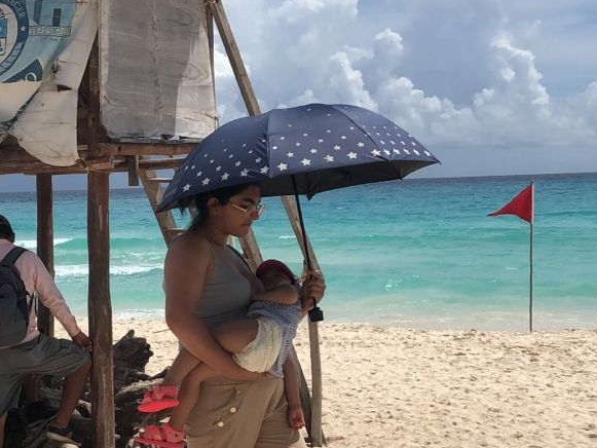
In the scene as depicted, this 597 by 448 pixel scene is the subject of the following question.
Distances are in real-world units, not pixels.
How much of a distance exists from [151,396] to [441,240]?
36164 millimetres

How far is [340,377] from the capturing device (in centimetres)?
1173

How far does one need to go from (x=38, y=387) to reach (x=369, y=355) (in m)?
6.83

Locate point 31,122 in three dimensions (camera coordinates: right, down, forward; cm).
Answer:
(-170, -64, 663)

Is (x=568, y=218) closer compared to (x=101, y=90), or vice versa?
(x=101, y=90)

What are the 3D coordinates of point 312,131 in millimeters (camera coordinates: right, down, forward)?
(45, -320, 3709)

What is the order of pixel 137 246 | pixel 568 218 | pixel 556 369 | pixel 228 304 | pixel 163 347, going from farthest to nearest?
1. pixel 568 218
2. pixel 137 246
3. pixel 163 347
4. pixel 556 369
5. pixel 228 304

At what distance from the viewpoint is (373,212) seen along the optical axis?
2504 inches

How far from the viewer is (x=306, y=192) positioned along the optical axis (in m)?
4.29

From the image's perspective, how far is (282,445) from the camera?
367 centimetres

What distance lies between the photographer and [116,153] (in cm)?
679

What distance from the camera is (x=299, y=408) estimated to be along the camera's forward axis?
145 inches

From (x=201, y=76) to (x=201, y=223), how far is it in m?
4.26

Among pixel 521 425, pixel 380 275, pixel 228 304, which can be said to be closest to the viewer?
pixel 228 304

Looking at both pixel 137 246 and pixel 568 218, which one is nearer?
pixel 137 246

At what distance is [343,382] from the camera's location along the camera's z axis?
1135 centimetres

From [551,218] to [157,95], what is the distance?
162ft

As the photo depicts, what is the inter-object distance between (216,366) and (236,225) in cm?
47

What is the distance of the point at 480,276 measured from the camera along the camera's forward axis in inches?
1154

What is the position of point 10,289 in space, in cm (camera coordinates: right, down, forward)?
(-174, 39, 629)

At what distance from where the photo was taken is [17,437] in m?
6.88

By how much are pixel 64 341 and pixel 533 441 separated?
3950mm

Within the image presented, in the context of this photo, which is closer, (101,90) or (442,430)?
(101,90)
